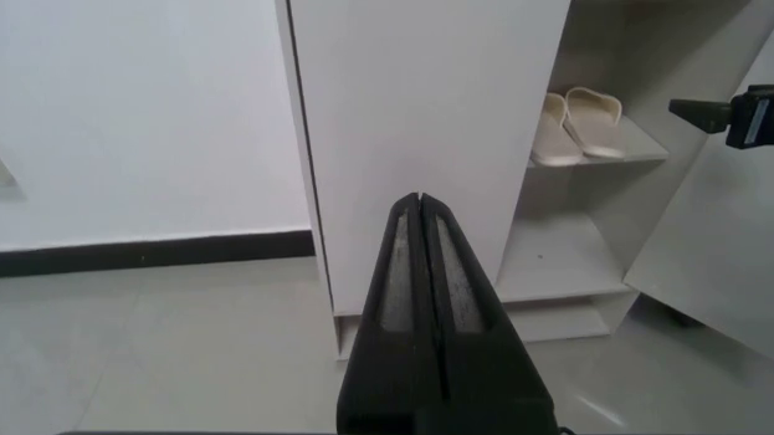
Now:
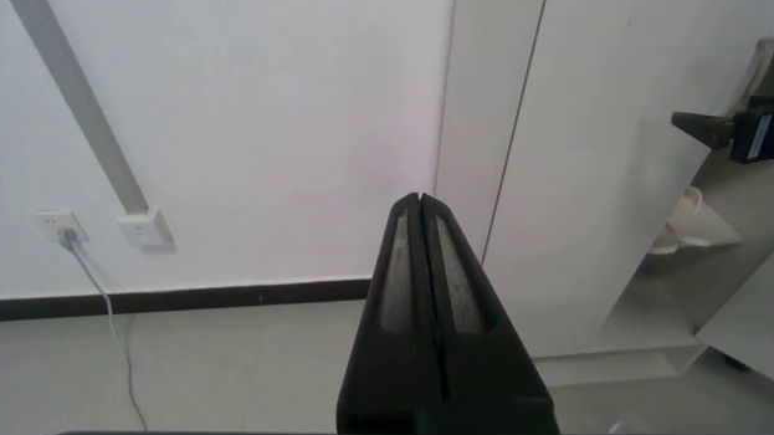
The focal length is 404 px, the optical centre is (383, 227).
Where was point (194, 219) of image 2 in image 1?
[32, 153]
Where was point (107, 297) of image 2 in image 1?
out of view
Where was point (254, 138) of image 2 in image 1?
[73, 40]
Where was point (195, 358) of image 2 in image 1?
[53, 326]
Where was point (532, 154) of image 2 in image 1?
out of view
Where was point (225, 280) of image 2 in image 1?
[93, 235]
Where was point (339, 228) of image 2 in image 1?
[211, 164]
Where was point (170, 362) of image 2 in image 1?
[22, 331]
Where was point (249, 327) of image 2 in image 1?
[123, 291]
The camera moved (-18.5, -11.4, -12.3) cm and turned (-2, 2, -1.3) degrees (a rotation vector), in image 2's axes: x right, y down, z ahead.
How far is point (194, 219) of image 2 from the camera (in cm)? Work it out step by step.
In image 1: (32, 153)
Lens distortion: small
Corrected for the turn = (32, 153) rotated by (2, -2, 1.3) degrees = (6, 127)
Disparity in x = 6 - 194 = -188 px
Pixels from centre = 6 - 383 = -377 px
Depth = (focal length * move right - pixels from centre * move ahead) / disparity = (404 * (-18.5) - (-377) * (-12.3)) / (-188) = (-7474 - 4637.1) / (-188) = -12111.1 / (-188) = 64.4 cm
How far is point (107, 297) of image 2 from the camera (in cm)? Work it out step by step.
In image 1: out of view, so can't triangulate
Depth ~ 71.2 cm
